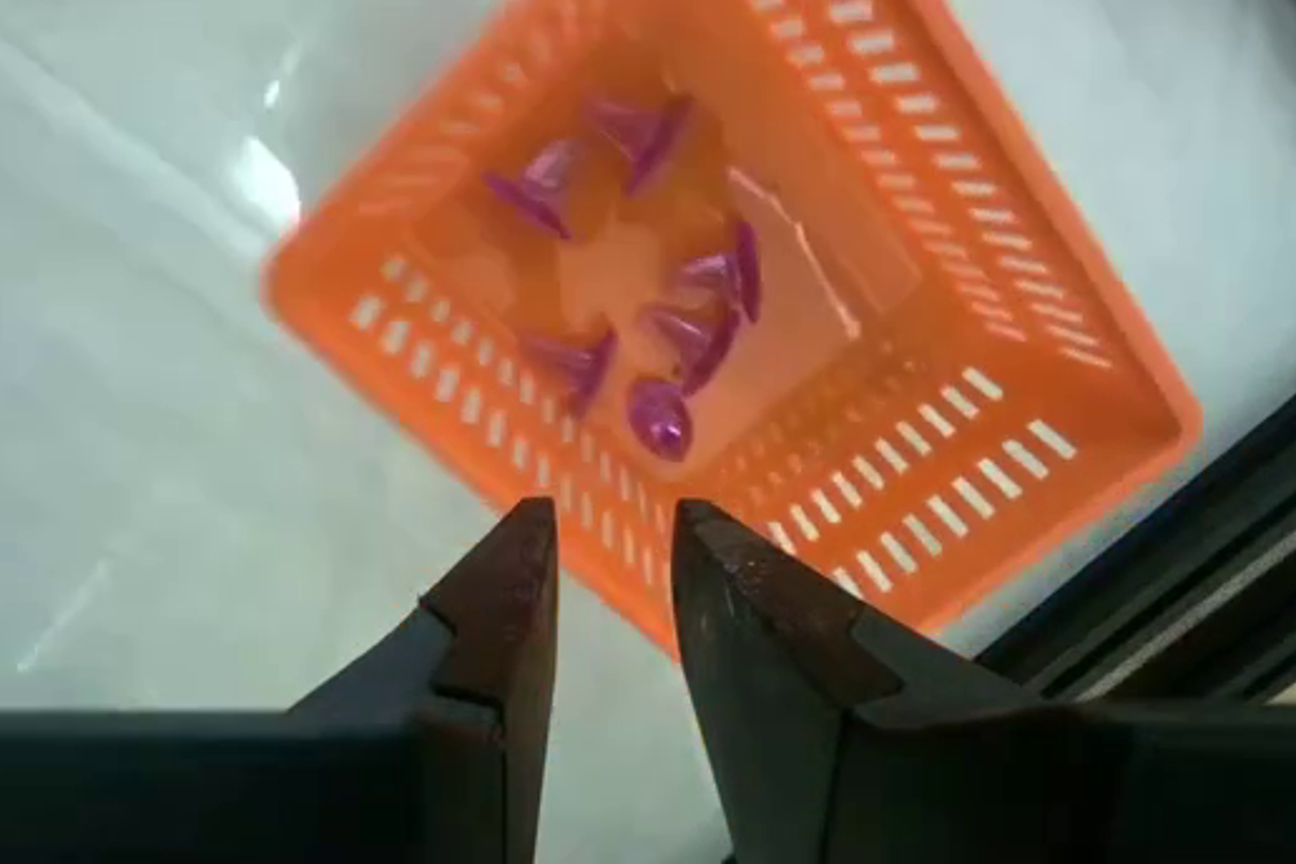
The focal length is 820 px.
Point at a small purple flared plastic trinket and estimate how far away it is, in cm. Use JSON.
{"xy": [656, 410], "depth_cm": 21.1}
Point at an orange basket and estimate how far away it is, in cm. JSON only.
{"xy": [943, 403], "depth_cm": 20.9}
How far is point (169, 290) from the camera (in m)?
0.192
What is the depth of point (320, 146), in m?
0.182
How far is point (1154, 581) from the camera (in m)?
0.234
